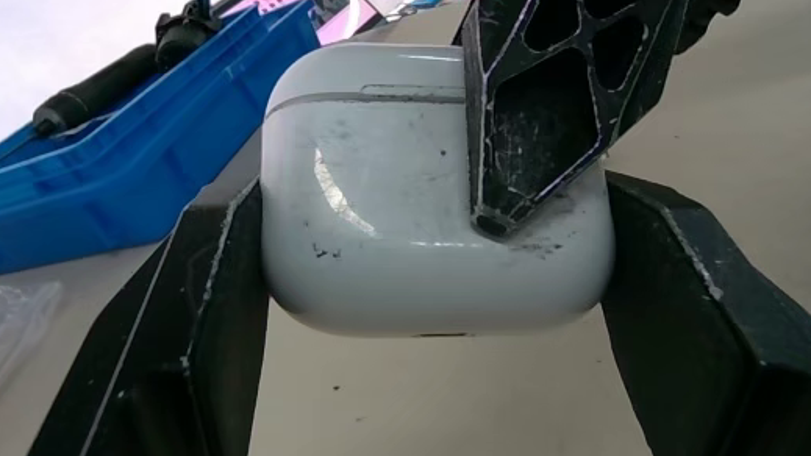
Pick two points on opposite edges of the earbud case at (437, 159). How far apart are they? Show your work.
Actual size ≈ 4.2 cm
Opposite edges: (437, 47), (437, 334)
Size in pixels = 334 − 47 = 287 px
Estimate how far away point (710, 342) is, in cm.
6.4
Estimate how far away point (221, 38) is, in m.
0.536
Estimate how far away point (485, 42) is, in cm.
8.1
